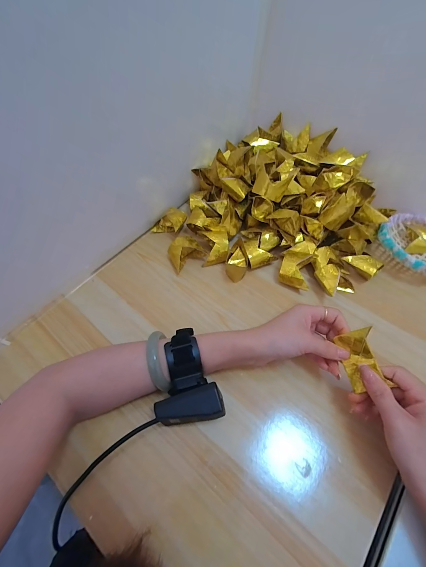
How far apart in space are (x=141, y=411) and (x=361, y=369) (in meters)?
0.25

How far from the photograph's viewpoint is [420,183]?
2.906 ft

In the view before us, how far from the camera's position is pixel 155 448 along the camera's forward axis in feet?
0.93

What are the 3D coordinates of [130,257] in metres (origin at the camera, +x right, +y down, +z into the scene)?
(-0.135, -0.043, 0.424)

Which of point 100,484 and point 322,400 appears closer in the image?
point 100,484

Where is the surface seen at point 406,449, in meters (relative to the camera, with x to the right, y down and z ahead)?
(0.171, 0.146, 0.230)

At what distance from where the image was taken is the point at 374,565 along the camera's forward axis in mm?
233

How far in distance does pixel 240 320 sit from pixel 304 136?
34.9 centimetres

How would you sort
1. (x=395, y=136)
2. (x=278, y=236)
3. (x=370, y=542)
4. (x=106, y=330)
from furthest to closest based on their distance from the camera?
(x=395, y=136)
(x=278, y=236)
(x=106, y=330)
(x=370, y=542)

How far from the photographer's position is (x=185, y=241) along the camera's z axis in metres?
0.40

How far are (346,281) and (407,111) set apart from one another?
0.85 metres

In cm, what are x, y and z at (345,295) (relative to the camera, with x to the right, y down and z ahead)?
(19.6, 1.8, 38.6)

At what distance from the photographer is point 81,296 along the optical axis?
1.251 feet

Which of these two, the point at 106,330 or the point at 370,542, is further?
the point at 106,330

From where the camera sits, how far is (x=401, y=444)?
0.23 meters

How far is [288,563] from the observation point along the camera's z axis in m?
0.23

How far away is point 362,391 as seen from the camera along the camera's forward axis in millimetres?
276

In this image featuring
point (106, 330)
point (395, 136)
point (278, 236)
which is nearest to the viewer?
point (106, 330)

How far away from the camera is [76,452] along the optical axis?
27.9cm

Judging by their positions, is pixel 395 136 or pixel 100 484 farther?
pixel 395 136

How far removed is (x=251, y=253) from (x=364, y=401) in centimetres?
23.6

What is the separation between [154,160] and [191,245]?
23.5cm

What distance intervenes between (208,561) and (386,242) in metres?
0.44
